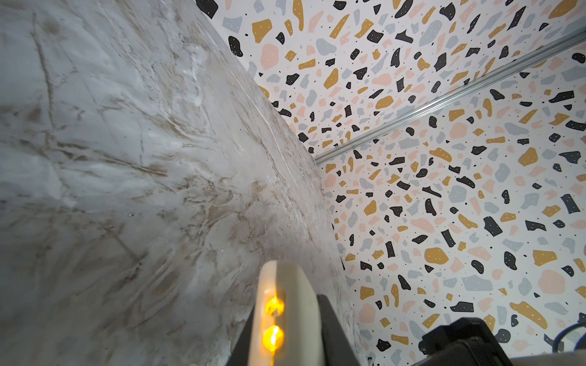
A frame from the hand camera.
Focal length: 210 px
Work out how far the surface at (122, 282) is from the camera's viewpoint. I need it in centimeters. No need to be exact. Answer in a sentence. Measured from the camera, the surface at (122, 282) is 15 centimeters away.
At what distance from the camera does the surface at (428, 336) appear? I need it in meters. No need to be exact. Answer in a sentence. In camera coordinates, the surface at (428, 336) has a depth of 0.18 meters.
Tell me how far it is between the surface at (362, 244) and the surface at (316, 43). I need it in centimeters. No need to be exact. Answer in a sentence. The segment joining the surface at (362, 244) and the surface at (316, 43) has a length of 64 centimeters.
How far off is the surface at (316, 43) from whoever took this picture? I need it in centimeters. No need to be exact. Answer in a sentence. The distance between the lens and the surface at (316, 43) is 54 centimeters.
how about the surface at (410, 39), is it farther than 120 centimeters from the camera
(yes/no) No.
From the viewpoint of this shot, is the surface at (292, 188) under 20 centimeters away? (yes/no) No.
